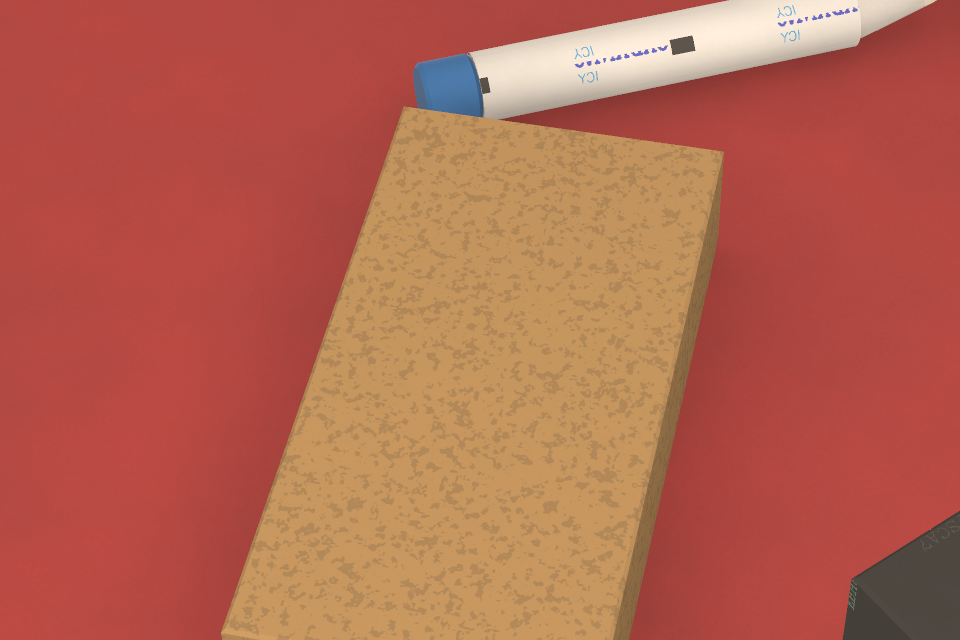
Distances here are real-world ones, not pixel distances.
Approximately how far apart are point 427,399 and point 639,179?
3.03 inches

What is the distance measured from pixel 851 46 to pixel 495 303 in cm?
14.1

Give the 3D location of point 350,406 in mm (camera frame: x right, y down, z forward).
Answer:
(-26, 18, 528)

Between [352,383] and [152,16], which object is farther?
[152,16]

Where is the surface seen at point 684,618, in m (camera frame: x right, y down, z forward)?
(0.042, 0.061, 0.529)

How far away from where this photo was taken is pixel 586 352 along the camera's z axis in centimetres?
53.6

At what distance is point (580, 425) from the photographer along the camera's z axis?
1.717 feet

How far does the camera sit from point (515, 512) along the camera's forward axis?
1.671ft

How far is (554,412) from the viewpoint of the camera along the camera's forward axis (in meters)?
0.526

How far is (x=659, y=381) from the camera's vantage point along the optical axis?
0.531 m

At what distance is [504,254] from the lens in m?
0.555

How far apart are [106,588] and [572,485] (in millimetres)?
101

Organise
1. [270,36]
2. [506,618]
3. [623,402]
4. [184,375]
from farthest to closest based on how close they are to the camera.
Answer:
[270,36] → [184,375] → [623,402] → [506,618]

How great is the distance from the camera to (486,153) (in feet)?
1.887

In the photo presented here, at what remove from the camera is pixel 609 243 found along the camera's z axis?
0.556m

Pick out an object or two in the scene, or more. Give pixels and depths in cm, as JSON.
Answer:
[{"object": "marker", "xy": [646, 53], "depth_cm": 61.9}]

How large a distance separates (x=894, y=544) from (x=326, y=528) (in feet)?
0.397

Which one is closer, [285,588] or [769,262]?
[285,588]
